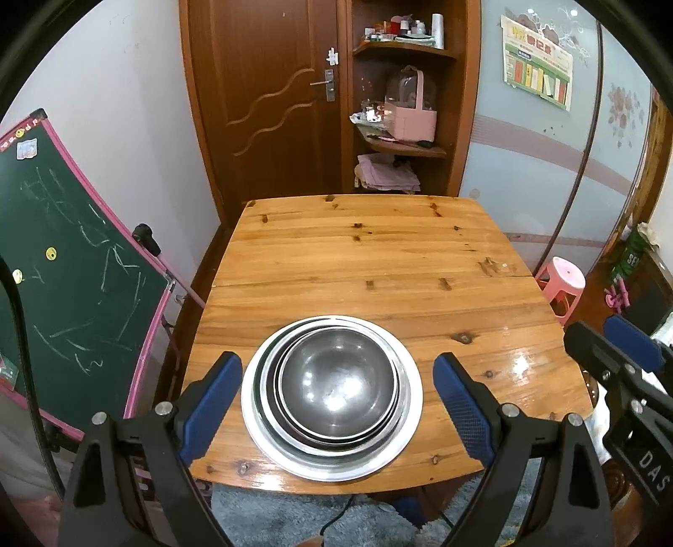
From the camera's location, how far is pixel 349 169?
1457mm

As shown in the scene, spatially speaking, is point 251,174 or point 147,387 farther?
point 251,174

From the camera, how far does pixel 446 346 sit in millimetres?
354

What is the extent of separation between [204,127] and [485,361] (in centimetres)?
168.4

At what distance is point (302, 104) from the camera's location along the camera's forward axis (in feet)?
3.795

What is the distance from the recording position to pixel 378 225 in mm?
563

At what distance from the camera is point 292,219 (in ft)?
1.937

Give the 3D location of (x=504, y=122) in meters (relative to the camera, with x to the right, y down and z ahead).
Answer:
(0.636, -0.611, 0.666)

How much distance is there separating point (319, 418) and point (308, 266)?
0.308m

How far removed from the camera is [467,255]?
1.613 ft

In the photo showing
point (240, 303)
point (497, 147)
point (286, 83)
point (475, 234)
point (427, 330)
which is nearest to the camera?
point (427, 330)

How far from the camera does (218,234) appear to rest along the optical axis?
5.310 feet

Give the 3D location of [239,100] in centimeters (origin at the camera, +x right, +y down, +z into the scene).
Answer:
(-52.7, -103.0, 109.9)

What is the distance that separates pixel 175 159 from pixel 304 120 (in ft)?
2.407

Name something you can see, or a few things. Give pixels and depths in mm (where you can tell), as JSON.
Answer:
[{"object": "steel bowl", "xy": [337, 383], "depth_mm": 238}, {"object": "wooden table", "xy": [379, 261], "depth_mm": 483}, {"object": "green chalkboard", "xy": [63, 269]}, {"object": "brown door", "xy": [269, 93], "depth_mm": 1091}, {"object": "wide flat plate", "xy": [401, 442], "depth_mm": 249}]

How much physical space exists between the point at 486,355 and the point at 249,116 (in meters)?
1.534

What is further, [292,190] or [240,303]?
[292,190]

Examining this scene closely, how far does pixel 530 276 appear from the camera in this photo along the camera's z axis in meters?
0.445
